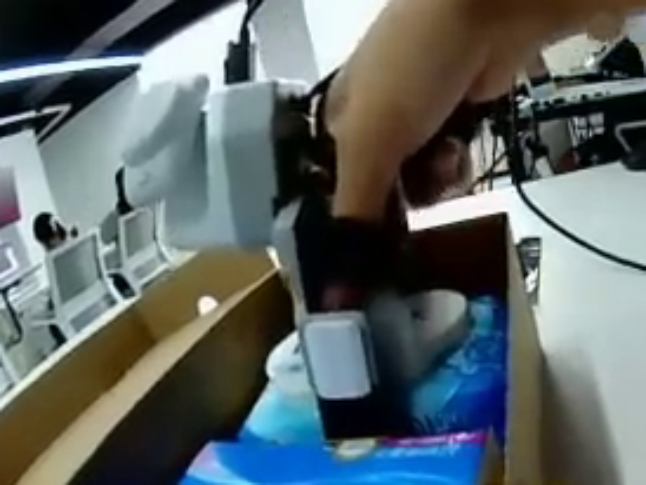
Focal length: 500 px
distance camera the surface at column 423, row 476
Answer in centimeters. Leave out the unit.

14.3

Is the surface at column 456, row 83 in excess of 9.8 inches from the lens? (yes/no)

No.

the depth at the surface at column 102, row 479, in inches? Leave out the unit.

6.6

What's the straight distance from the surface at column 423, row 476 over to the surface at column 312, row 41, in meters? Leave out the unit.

4.265

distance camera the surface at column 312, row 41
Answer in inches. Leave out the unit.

158.3

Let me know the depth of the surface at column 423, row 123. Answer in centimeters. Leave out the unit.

16.1

